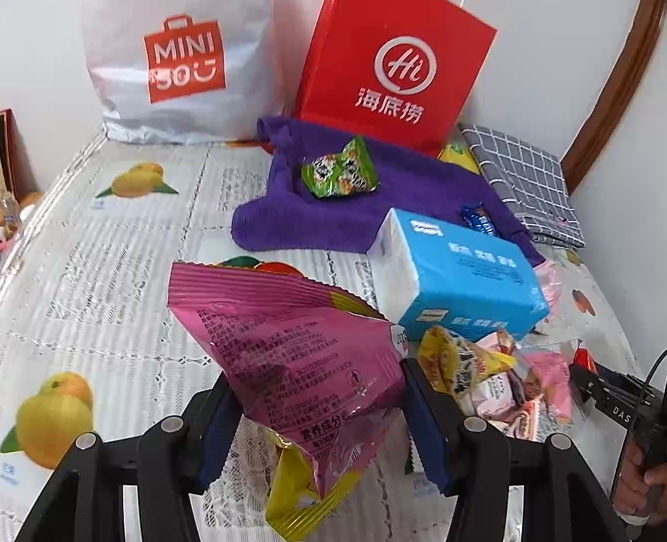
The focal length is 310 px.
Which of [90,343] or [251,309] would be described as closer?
[251,309]

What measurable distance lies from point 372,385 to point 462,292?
0.13m

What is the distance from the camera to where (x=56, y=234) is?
18.9cm

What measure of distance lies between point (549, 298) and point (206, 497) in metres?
0.39

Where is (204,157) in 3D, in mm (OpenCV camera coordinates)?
(-147, -133, 322)

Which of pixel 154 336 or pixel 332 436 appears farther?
pixel 154 336

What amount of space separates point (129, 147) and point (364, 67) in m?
0.31

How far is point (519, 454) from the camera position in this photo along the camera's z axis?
0.198 ft

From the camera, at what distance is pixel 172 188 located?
269 millimetres

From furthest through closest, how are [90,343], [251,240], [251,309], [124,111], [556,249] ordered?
[556,249], [124,111], [251,240], [90,343], [251,309]

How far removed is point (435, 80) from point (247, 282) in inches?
15.85

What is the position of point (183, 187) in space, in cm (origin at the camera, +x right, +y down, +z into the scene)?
(-14.8, -8.4, 27.5)

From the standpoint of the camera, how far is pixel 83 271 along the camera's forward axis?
17.9 cm

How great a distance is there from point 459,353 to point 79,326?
9.42 inches

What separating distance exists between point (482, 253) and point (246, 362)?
0.710 feet

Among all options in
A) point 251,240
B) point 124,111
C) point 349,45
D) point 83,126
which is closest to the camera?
point 251,240

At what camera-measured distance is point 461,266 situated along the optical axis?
0.21m

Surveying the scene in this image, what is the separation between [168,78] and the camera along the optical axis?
0.26 metres

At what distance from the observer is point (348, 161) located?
11.80 inches

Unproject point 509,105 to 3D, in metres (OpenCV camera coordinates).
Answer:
(0.364, -0.342, 0.500)

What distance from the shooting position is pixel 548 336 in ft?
0.97

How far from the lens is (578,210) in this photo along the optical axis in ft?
2.05

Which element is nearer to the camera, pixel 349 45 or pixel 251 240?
pixel 251 240
